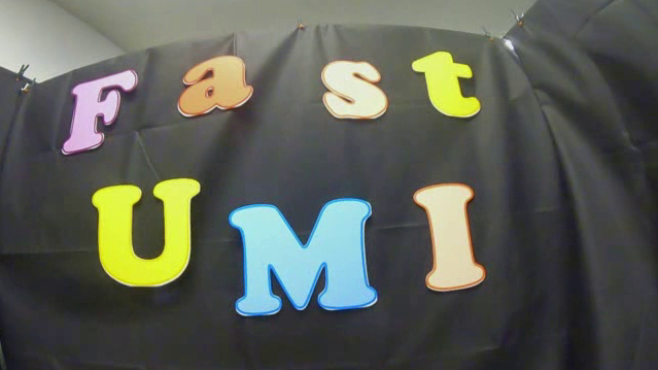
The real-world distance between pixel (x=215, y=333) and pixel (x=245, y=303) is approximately 121 mm.
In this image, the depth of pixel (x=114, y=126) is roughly 874 mm.
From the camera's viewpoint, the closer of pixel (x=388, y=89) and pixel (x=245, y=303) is pixel (x=245, y=303).
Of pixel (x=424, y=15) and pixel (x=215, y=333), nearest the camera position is pixel (x=215, y=333).
